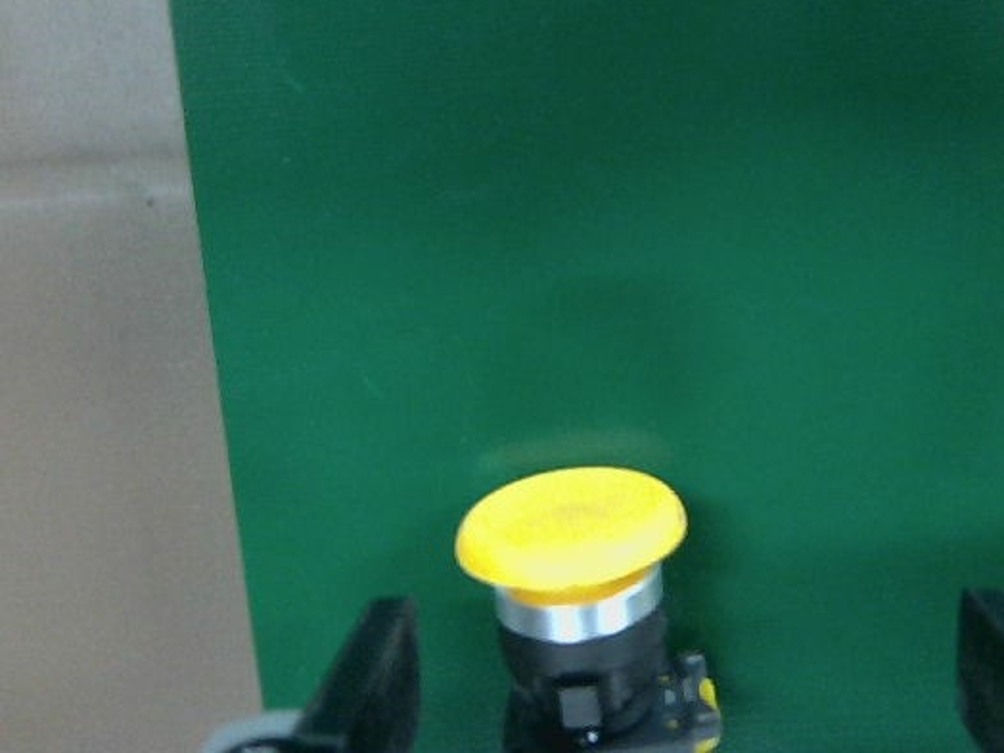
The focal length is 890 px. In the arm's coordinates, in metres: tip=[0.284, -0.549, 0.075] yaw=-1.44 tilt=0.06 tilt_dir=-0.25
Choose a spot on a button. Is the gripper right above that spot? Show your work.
Button: at (571, 529)
Going straight down, the gripper lands at: (682, 611)
Offset right in the picture ≈ -0.019 m
Offset up in the picture ≈ 0.021 m
Picture right, in the arm's axes = (cos(yaw), sin(yaw)) = (cos(-1.44), sin(-1.44)) = (0.130, -0.991)
Picture up, in the arm's axes = (-sin(yaw), cos(yaw)) = (0.991, 0.130)
Move = offset right × picture right + offset up × picture up = -0.019 × (0.130, -0.991) + 0.021 × (0.991, 0.130) = (0.018, 0.022) m
Target = tip + move = (0.284, -0.549) + (0.018, 0.022) = (0.302, -0.527) m
Length of the move = √(0.018² + 0.022²) = 0.028 m
Lined up (within 0.02 m)? 0.028 ≥ 0.02, so no
